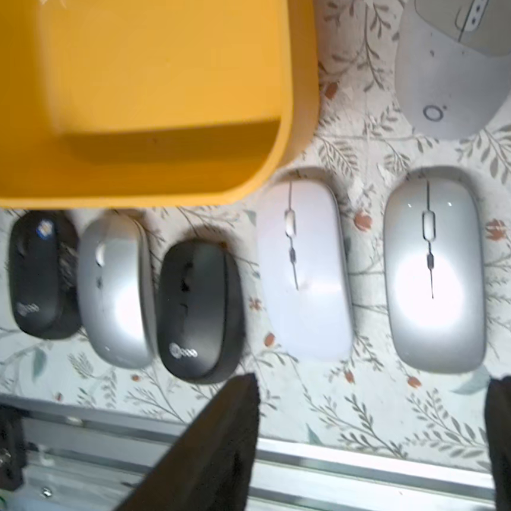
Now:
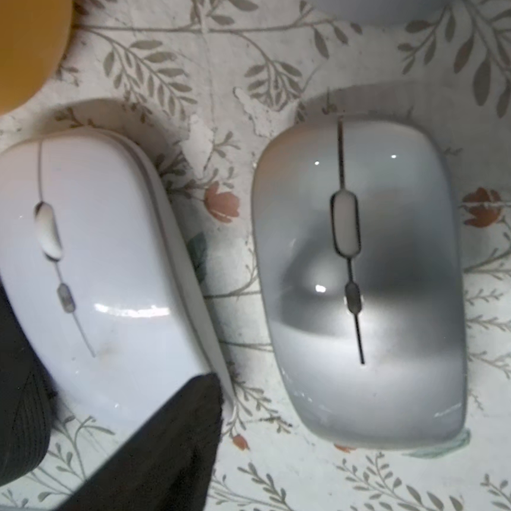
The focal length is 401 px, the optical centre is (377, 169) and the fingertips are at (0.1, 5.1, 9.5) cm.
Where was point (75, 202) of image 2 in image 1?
[303, 211]
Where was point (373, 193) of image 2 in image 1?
[442, 215]
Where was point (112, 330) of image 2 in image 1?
[309, 276]
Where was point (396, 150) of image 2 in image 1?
[453, 195]
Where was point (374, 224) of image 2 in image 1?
[442, 232]
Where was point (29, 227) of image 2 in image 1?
[280, 221]
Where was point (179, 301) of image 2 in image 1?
[341, 269]
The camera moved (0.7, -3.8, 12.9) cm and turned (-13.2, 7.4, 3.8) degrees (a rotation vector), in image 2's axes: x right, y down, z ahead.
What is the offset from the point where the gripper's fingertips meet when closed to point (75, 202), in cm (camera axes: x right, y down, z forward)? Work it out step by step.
Match in image 1: (303, 211)
Lens distortion: small
Corrected for the turn = (303, 211) rotated by (13.2, -7.4, -3.8) degrees = (247, 125)
Parallax in x = 247 - 75 = 172 px
Pixels from centre = 247 - 377 = -130 px
Depth = (focal length × move right - pixels from centre × move ahead) / parallax = (401 × 0.7 - (-130) × 12.9) / 172 = (280.7 - (-1677)) / 172 = 1957.7 / 172 = 11.4 cm
Right of the camera = (x - centre x) × depth / focal length = (75 - 377) × 11.4 / 401 = -8.6 cm
Down from the camera = (y - centre y) × depth / focal length = (202 - 169) × 11.4 / 401 = 0.9 cm
Offset = (right, down, depth) - fingertips = (-8.6, 0.9, 11.4) - (0.1, 5.1, 9.5) = (-8.7, -4.2, 1.9) cm
Between the fingers? no
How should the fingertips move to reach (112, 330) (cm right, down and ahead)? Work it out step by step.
Match in image 1: (309, 276)
Lens distortion: small
Corrected for the turn = (309, 276) rotated by (13.2, -7.4, -3.8) degrees = (262, 189)
Parallax in x = 262 - 112 = 150 px
Pixels from centre = 262 - 377 = -115 px
Depth = (focal length × move right - pixels from centre × move ahead) / parallax = (401 × 0.7 - (-115) × 12.9) / 150 = (280.7 - (-1483.5)) / 150 = 1764.2 / 150 = 11.8 cm
Right of the camera ≈ -7.9 cm
Down from the camera ≈ 4.4 cm
Offset = (right, down, depth) - fingertips = (-7.9, 4.4, 11.8) - (0.1, 5.1, 9.5) = (-8.0, -0.7, 2.3) cm
Between the fingers? no
